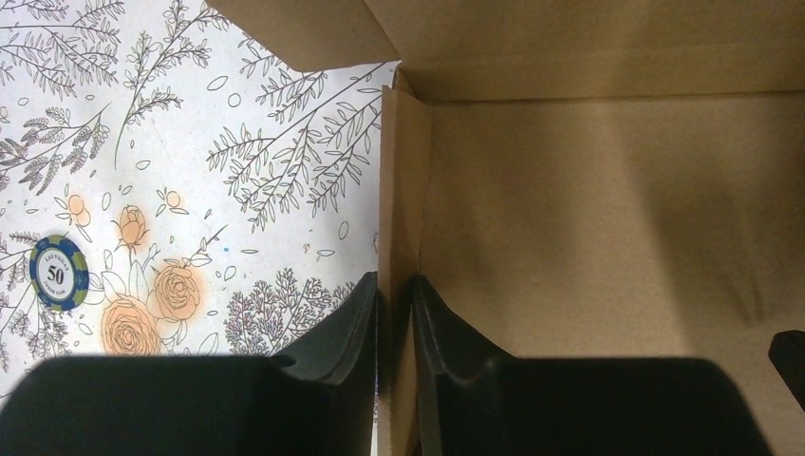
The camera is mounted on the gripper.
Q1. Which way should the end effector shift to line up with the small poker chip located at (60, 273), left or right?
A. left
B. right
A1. A.

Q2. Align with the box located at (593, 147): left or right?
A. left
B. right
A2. B.

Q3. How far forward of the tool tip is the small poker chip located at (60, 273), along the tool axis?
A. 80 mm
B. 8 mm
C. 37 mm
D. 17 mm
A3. C.

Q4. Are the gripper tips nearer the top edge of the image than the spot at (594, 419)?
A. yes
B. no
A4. A.

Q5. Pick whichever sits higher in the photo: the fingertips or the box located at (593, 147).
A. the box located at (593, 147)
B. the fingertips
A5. A.

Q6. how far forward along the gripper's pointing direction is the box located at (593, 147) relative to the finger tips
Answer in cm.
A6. 2.3 cm

